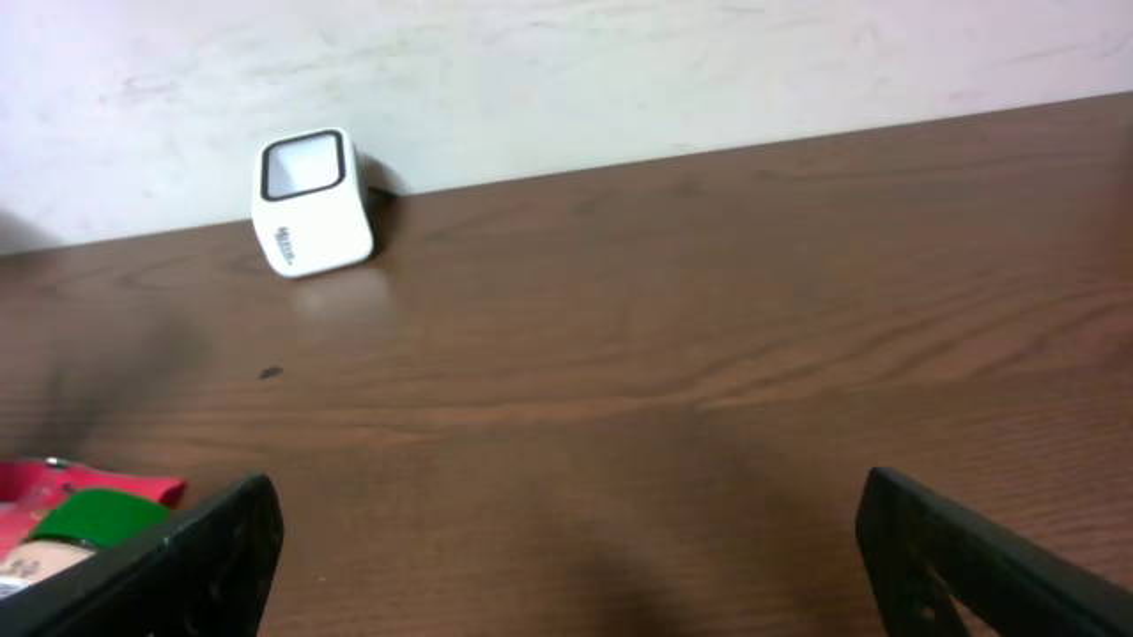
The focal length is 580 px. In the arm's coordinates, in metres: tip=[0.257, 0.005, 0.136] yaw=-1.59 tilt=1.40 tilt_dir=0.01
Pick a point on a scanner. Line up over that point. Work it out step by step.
Scanner: pixel (314, 202)
Spot straight below the gripper: below the picture
Offset right in the picture ≈ -0.216 m
Offset up in the picture ≈ 0.370 m
Picture right, in the arm's axes = (cos(yaw), sin(yaw)) = (cos(-1.59), sin(-1.59)) = (-0.019, -1.000)
Picture up, in the arm's axes = (-sin(yaw), cos(yaw)) = (1.000, -0.019)
Move = offset right × picture right + offset up × picture up = -0.216 × (-0.019, -1.000) + 0.370 × (1.000, -0.019) = (0.374, 0.209) m
New position = tip + move = (0.257, 0.005) + (0.374, 0.209) = (0.631, 0.214) m
Distance to move = √(0.374² + 0.209²) = 0.428 m
Already lined up (within 0.02 m)? 0.428 ≥ 0.02, so no
